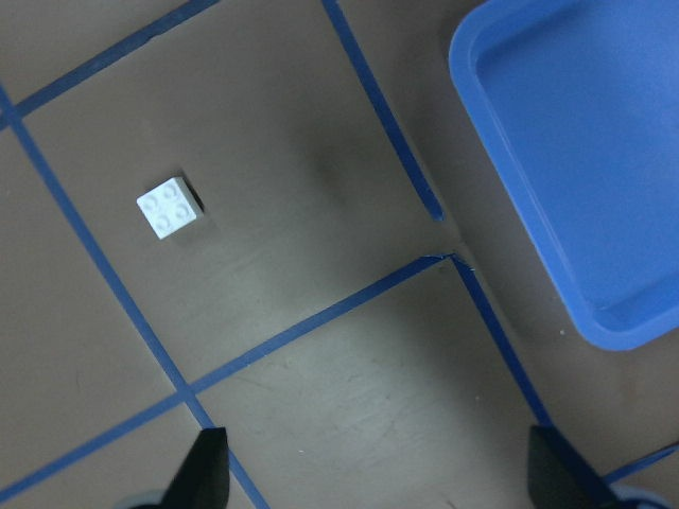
L/R of the shallow blue plastic tray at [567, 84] w.r.t. gripper: Right.
the shallow blue plastic tray depth along approach from the gripper tips: 0.214 m.
